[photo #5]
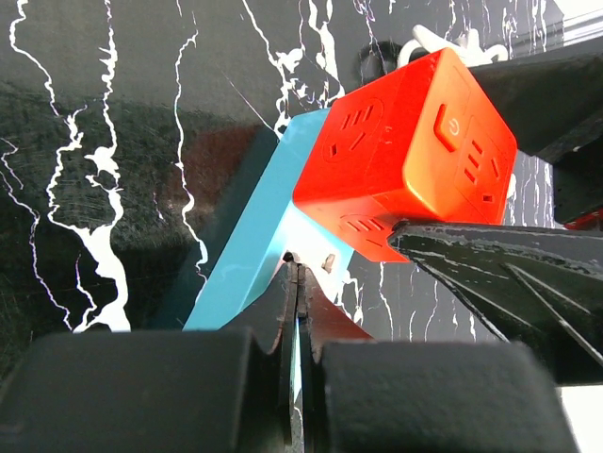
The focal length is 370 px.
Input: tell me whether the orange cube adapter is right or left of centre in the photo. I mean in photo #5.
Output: right
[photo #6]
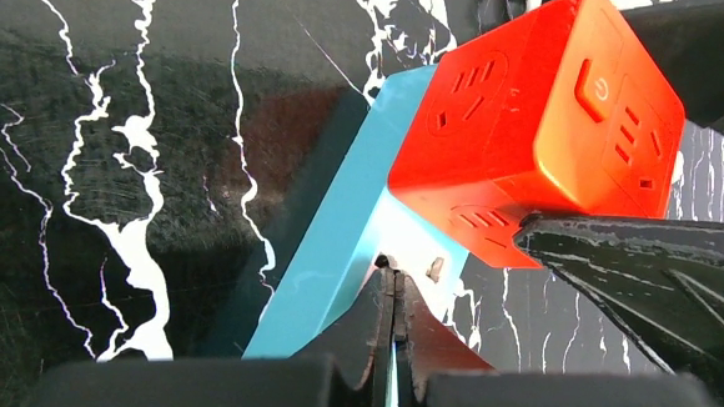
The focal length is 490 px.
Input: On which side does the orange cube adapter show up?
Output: right
